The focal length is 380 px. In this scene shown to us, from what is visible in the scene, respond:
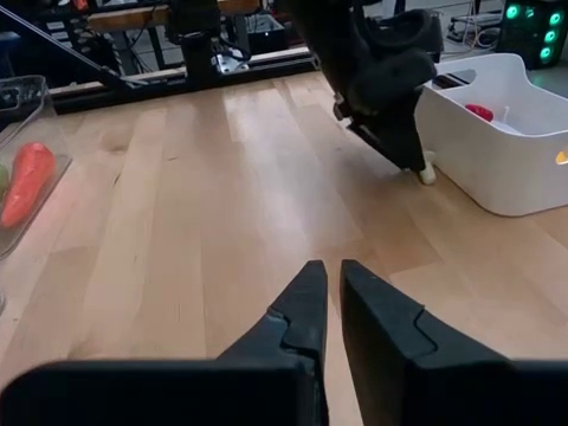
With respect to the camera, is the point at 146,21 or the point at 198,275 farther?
the point at 146,21

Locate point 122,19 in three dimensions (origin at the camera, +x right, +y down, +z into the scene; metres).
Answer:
(-0.735, -0.881, 1.779)

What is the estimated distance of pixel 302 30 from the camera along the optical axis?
0.35 m

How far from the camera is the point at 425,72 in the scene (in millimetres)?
291

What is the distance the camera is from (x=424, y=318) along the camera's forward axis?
0.07 m

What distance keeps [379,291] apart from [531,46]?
3798 mm

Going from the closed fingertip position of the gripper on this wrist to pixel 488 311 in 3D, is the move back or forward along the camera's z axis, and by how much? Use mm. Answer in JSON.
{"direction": "forward", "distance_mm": 146}

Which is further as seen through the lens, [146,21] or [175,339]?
[146,21]

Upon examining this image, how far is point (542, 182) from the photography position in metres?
0.30

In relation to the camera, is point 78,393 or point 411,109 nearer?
point 78,393

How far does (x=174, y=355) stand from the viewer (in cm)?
25.6

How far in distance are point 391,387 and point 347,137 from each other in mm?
440

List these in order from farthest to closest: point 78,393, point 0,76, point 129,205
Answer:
point 0,76
point 129,205
point 78,393

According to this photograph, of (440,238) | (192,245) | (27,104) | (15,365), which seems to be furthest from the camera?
(27,104)

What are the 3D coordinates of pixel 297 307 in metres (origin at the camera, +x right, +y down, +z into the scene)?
(0.003, 0.019, 0.076)

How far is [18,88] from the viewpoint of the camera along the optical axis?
1.701 feet

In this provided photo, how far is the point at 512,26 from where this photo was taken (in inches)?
122.66

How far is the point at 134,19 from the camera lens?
1.79 metres

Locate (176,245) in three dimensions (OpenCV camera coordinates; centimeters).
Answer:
(-9.5, 2.9, 34.9)

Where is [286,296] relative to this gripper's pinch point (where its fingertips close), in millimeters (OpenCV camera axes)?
(-13, -1, -27)

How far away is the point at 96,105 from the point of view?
69.7cm

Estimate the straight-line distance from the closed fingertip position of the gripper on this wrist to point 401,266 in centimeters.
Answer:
20.5

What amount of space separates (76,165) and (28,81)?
121mm

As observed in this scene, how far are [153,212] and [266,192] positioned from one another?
117 millimetres

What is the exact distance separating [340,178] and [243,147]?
14.8 centimetres

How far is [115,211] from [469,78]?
0.45 m

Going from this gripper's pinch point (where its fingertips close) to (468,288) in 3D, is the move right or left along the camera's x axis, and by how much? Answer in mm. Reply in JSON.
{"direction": "right", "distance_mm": 118}
